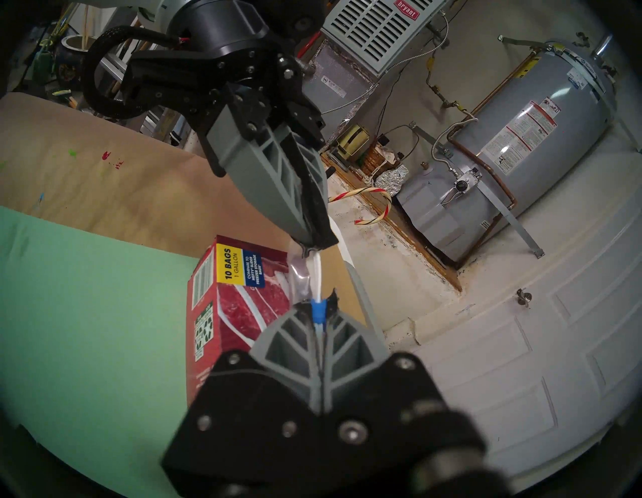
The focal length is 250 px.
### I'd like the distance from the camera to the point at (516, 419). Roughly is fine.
68 cm

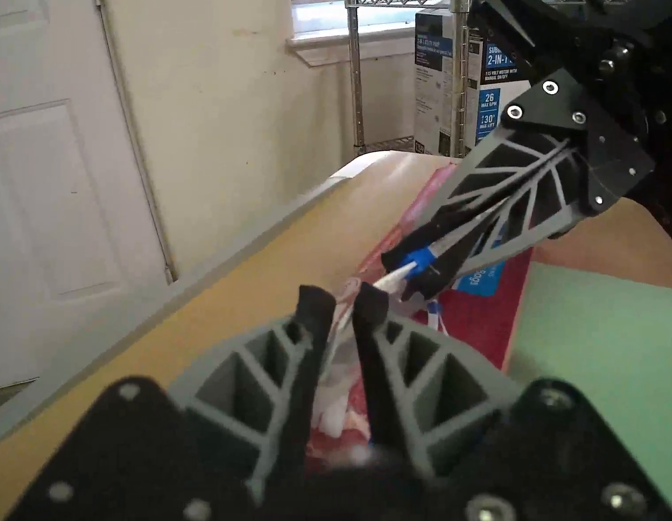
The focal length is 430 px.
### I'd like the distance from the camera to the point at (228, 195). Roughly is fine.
111 cm

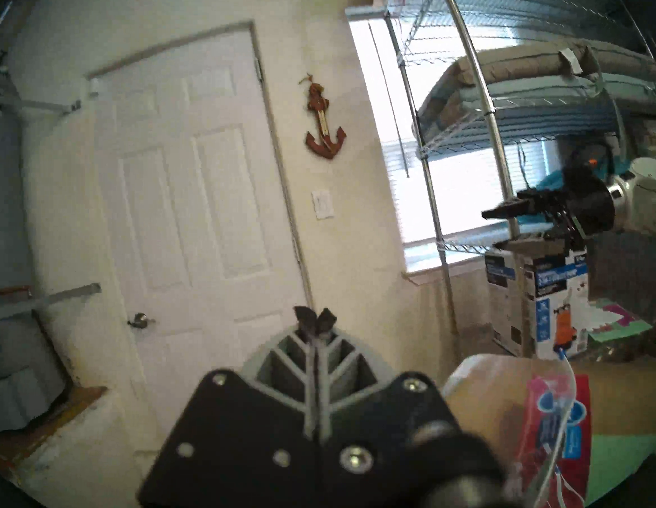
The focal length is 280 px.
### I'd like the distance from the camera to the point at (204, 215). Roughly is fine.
111 cm

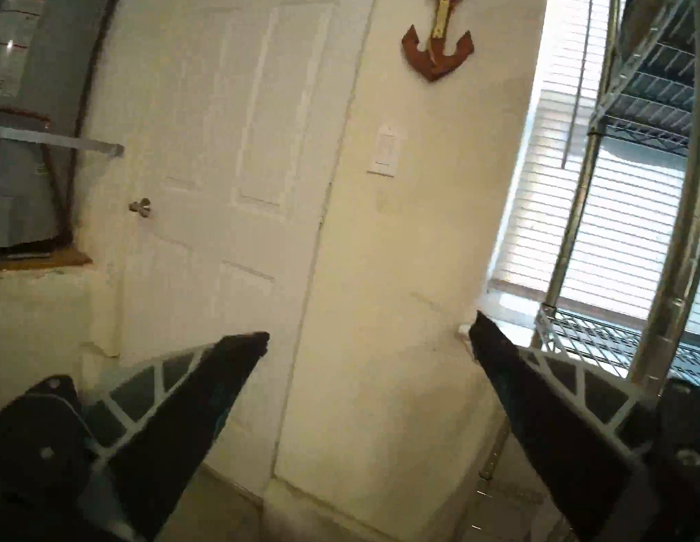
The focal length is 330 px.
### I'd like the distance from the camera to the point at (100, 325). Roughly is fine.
130 cm

